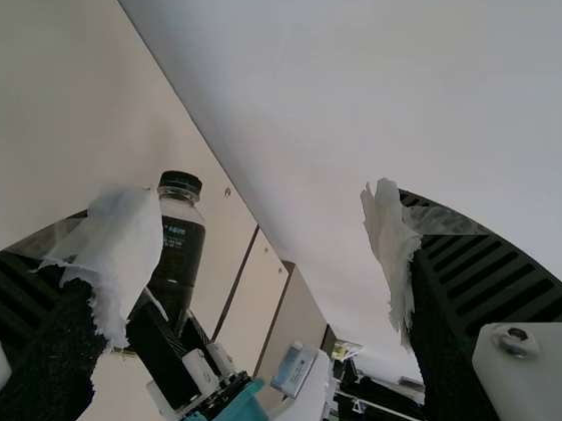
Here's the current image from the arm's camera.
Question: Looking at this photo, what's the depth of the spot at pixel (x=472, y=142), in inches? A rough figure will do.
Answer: Roughly 17 inches from the viewpoint.

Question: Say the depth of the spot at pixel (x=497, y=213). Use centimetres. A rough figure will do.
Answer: That's 55 centimetres.

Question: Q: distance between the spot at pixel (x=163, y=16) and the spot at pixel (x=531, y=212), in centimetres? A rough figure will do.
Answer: Roughly 53 centimetres in a straight line.

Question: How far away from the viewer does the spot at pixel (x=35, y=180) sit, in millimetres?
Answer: I'd estimate 321 millimetres.

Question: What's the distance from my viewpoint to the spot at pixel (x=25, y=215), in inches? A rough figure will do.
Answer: Close to 13 inches.

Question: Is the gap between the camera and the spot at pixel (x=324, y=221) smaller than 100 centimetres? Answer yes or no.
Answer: Yes.

